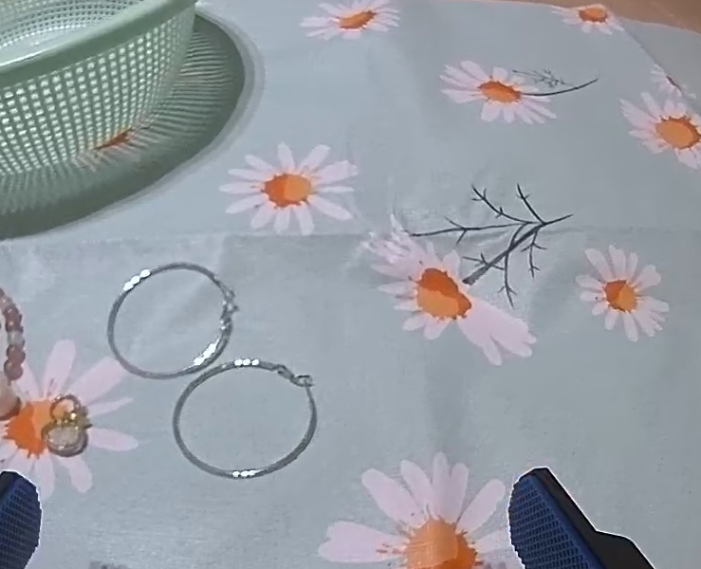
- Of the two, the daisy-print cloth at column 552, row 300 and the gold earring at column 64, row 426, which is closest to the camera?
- the gold earring
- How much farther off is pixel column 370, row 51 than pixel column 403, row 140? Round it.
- about 0.04 metres
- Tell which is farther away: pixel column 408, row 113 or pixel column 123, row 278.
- pixel column 408, row 113
